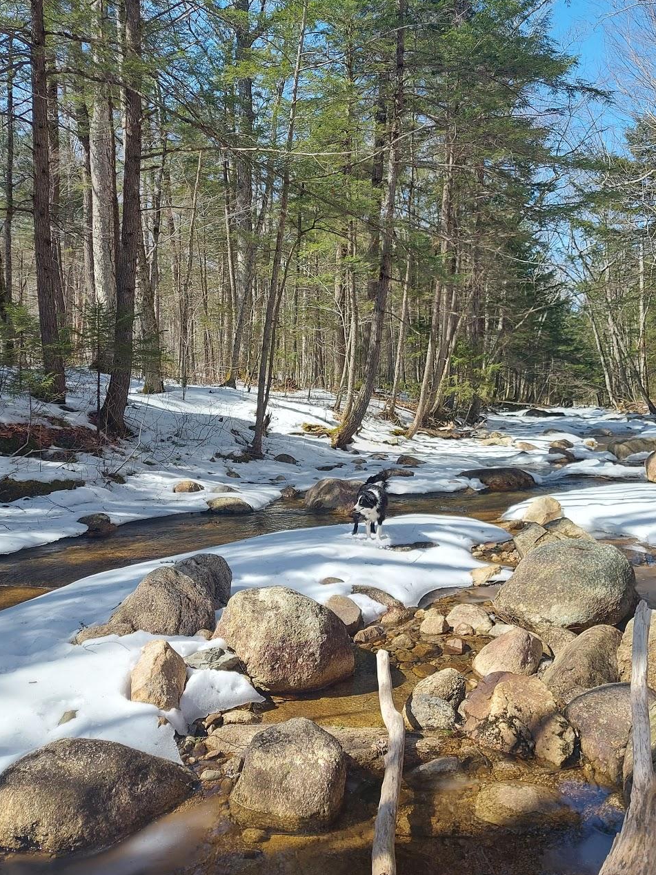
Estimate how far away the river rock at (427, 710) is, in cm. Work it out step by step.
Edge pixels: (405, 713), (456, 713)
Actual size ≈ 32.4 cm
Size in the image = 456 − 405 = 51 px
Focal length ≈ 620 px
Depth = focal length × actual size / size in the image = 620 × 32.4 / 51 = 393.9 cm
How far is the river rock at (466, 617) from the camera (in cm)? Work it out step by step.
Edge pixels: (446, 619), (492, 621)
Actual size ≈ 39.2 cm
Size in the image = √((492 − 446)² + (621 − 619)²) = 46 px
Depth = focal length × actual size / size in the image = 620 × 39.2 / 46 = 528.3 cm
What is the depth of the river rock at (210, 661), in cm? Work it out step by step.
Edge pixels: (185, 659), (242, 664)
Actual size ≈ 37.7 cm
Size in the image = √((242 − 185)² + (664 − 659)²) = 57 px
Depth = focal length × actual size / size in the image = 620 × 37.7 / 57 = 410.1 cm
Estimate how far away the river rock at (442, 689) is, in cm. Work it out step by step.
Edge pixels: (416, 684), (464, 697)
Actual size ≈ 33.0 cm
Size in the image = √((464 − 416)² + (697 − 684)²) = 50 px
Depth = focal length × actual size / size in the image = 620 × 33.0 / 50 = 409.2 cm
